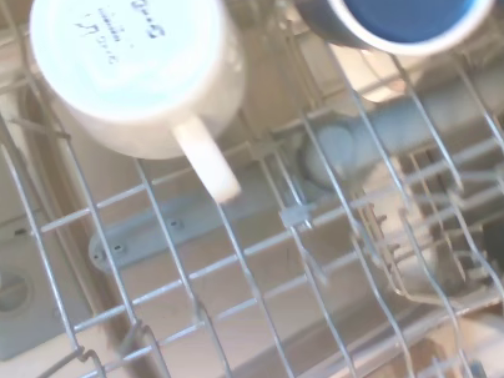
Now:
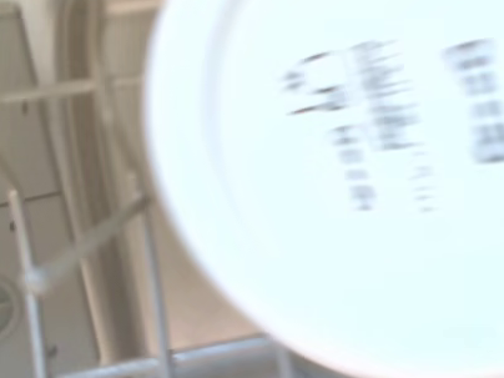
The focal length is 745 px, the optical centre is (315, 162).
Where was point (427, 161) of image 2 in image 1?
[131, 42]
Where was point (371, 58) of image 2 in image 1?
[104, 12]
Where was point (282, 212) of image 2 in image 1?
[85, 71]
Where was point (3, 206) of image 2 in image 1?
[8, 222]
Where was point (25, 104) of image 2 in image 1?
[9, 156]
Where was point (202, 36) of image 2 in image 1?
[43, 18]
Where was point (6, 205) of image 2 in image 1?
[10, 221]
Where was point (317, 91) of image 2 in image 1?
[87, 27]
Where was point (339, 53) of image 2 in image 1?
[92, 13]
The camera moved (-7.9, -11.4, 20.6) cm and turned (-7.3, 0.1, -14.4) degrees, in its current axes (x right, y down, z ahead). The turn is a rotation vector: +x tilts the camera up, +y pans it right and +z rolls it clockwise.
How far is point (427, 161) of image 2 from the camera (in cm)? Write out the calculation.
Match in image 1: (131, 42)
Lens distortion: small
With the camera's turn undone = (131, 42) rotated by (7.3, -0.1, 14.4) degrees = (172, -101)
Parallax in y = -101 - 161 = -262 px
Pixels from centre = -101 - 162 = -263 px
Depth = (focal length · move down - pixels from centre · move ahead) / parallax = (745 · (-11.4) - (-263) · 20.6) / (-262) = (-8493 - (-5417.8)) / (-262) = -3075.2 / (-262) = 11.7 cm
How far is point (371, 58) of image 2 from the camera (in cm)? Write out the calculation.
Match in image 1: (104, 12)
Lens distortion: small
With the camera's turn undone = (104, 12) rotated by (7.3, -0.1, 14.4) degrees = (152, -140)
Parallax in x = 152 - 371 = -219 px
Pixels from centre = 152 - 315 = -163 px
Depth = (focal length · move right - pixels from centre · move ahead) / parallax = (745 · (-7.9) - (-163) · 20.6) / (-219) = (-5885.5 - (-3357.8)) / (-219) = -2527.7 / (-219) = 11.5 cm
